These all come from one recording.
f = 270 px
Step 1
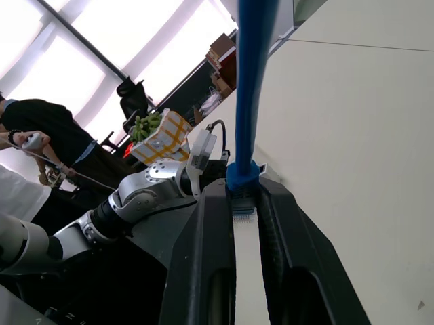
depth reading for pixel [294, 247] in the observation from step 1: 6cm.
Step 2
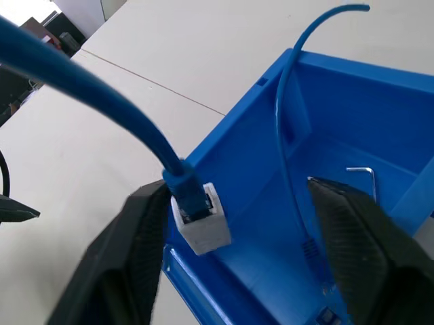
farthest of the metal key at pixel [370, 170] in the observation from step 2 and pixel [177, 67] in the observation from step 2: Pixel [177, 67] in the observation from step 2.
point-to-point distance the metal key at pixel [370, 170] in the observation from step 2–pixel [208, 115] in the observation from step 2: 18cm.
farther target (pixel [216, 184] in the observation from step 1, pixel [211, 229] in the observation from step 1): Pixel [216, 184] in the observation from step 1.
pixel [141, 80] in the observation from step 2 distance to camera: 44cm.
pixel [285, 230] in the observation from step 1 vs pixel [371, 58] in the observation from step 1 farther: Pixel [371, 58] in the observation from step 1.
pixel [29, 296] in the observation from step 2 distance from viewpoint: 30cm.
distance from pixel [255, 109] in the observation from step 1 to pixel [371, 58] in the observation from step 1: 44cm.
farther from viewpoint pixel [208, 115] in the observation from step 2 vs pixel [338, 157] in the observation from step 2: Pixel [208, 115] in the observation from step 2.
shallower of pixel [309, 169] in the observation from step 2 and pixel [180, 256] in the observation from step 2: Pixel [180, 256] in the observation from step 2.
